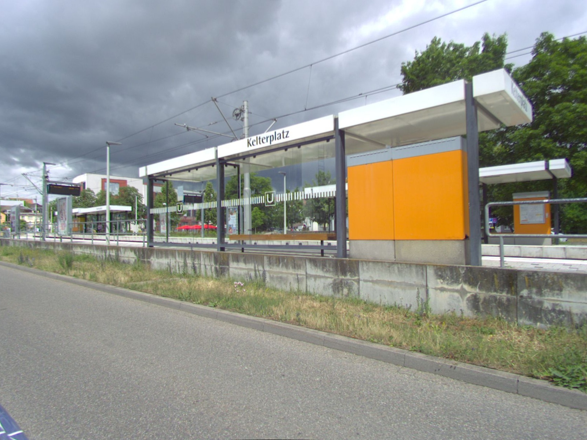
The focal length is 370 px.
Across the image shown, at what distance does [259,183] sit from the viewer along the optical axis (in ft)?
234

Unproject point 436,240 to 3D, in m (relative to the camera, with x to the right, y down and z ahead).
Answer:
(2.26, 0.32, 5.95)

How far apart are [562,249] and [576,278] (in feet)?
29.3

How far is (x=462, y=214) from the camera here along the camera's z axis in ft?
18.7

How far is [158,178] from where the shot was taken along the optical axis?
1146cm

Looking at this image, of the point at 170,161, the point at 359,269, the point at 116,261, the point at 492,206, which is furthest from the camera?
the point at 116,261

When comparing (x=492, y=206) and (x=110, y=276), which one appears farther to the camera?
(x=110, y=276)

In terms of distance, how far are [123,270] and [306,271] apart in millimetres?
7220

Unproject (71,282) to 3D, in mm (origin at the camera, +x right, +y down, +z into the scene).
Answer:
(-5900, 1624, 9449)

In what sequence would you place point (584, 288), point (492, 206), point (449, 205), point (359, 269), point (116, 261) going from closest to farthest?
point (584, 288)
point (492, 206)
point (449, 205)
point (359, 269)
point (116, 261)

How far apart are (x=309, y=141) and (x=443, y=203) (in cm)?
306

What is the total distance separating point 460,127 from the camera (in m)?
7.15

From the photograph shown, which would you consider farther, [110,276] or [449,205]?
[110,276]

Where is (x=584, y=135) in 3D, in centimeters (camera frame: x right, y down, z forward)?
(1425, -402, 1868)

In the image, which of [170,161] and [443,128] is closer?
[443,128]

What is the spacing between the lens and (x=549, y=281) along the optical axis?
4841 millimetres

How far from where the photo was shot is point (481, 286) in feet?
17.4

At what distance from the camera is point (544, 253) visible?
12.3 meters

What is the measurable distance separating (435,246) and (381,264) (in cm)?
91

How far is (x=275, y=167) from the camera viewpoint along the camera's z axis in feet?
35.0

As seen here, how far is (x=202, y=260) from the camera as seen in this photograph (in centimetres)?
957

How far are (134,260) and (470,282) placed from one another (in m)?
10.4

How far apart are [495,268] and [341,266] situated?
2.46 m
